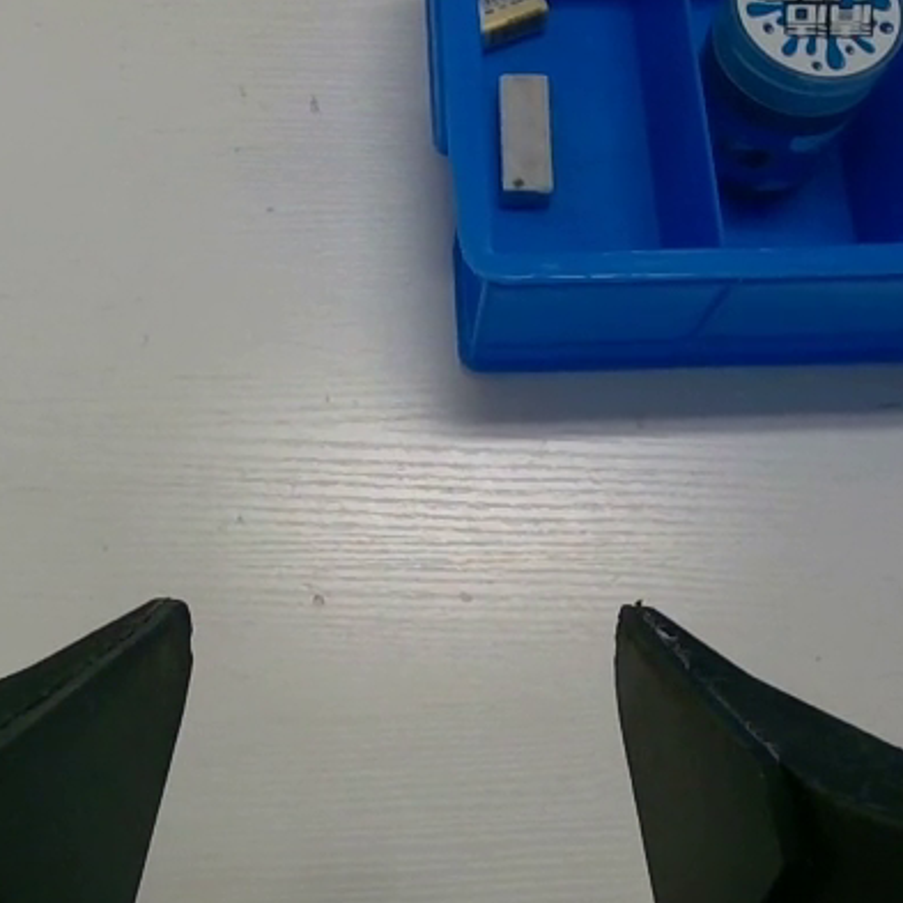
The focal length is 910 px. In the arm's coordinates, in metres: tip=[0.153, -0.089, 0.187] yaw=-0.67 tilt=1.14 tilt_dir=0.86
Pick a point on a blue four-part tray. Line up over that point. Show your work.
Blue four-part tray: at (644, 269)
Where the gripper would land: (376, 696)
Error right in the image ≈ 0.078 m
Error up in the image ≈ 0.122 m
Image right, in the arm's axes = (cos(yaw), sin(yaw)) = (cos(-0.67), sin(-0.67)) = (0.784, -0.621)
Image up, in the arm's axes = (-sin(yaw), cos(yaw)) = (0.621, 0.784)
Move = error right * image right + error up * image up = 0.078 * (0.784, -0.621) + 0.122 * (0.621, 0.784) = (0.137, 0.047) m
Target = tip + move = (0.153, -0.089) + (0.137, 0.047) = (0.290, -0.042) m
Length of the move = sqrt(0.137^2 + 0.047^2) = 0.145 m
Lined up before moving (within 0.02 m)? 0.145 >= 0.02, so no
